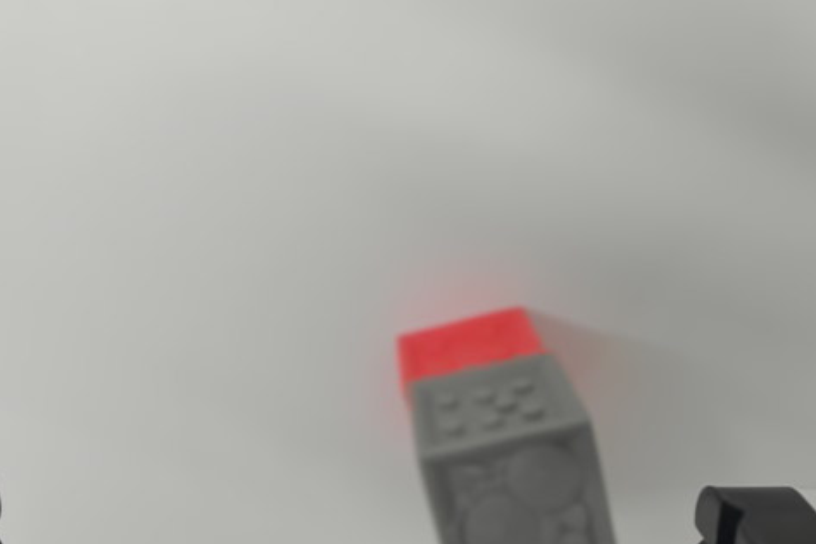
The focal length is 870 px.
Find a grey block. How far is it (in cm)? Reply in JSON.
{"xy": [508, 449], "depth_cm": 26.4}
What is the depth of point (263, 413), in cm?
37.4
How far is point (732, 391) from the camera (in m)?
0.372
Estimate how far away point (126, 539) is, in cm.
39.1
